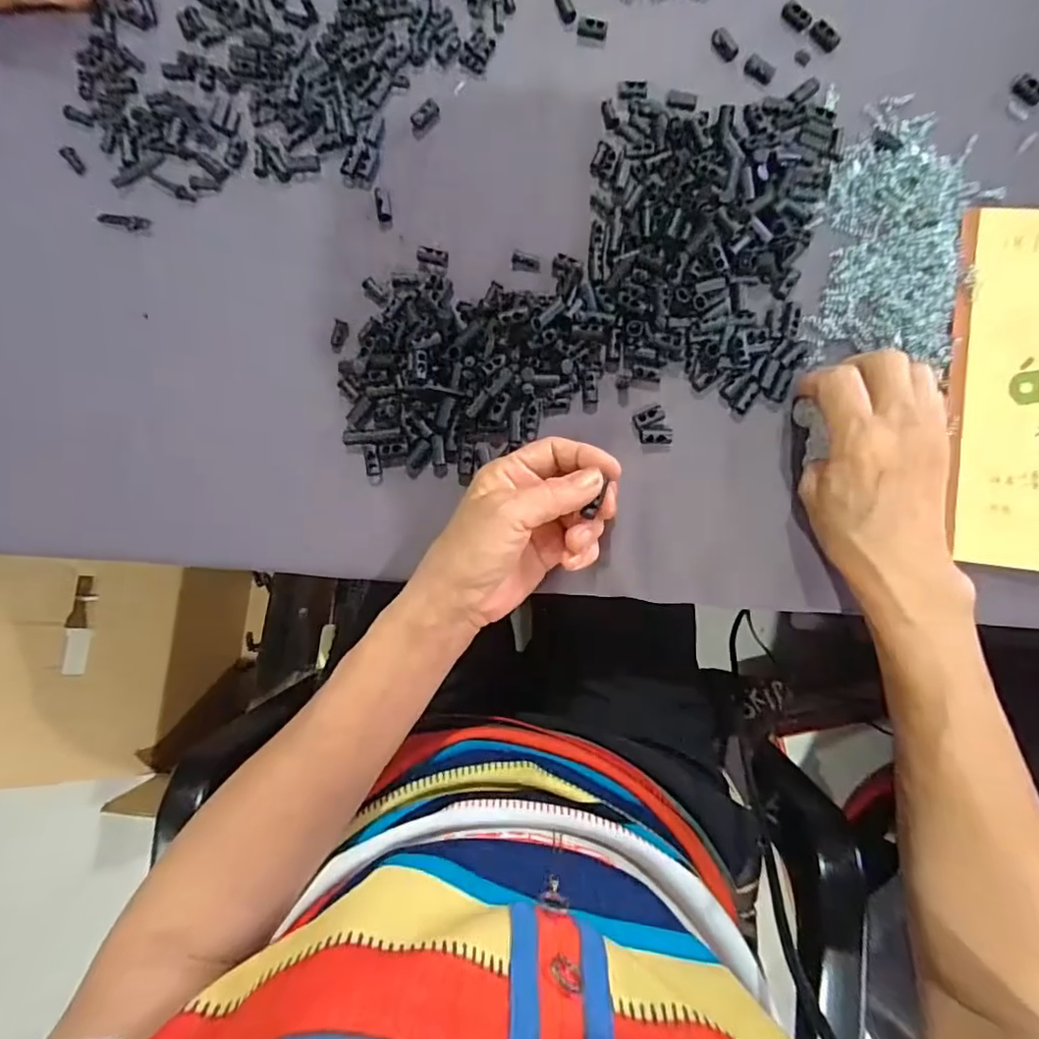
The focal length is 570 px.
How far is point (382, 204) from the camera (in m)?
0.355
